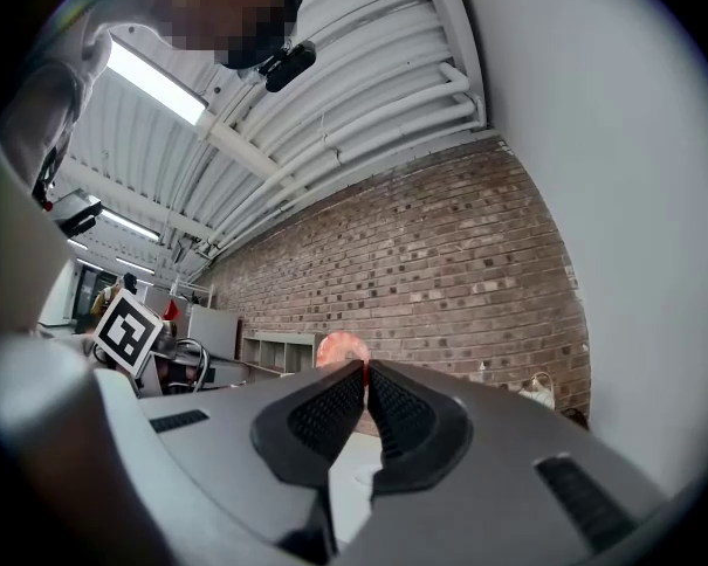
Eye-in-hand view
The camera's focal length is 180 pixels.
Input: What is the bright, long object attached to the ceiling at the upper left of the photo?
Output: A ceiling light
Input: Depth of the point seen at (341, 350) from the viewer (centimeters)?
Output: 12.2 cm
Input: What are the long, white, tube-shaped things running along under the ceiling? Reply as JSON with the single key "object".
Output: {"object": "pipes"}
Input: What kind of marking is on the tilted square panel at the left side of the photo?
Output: It has a blocky black-and-white pattern, like a fiducial marker.
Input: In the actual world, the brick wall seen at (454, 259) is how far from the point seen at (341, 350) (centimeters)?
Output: 90.4 cm
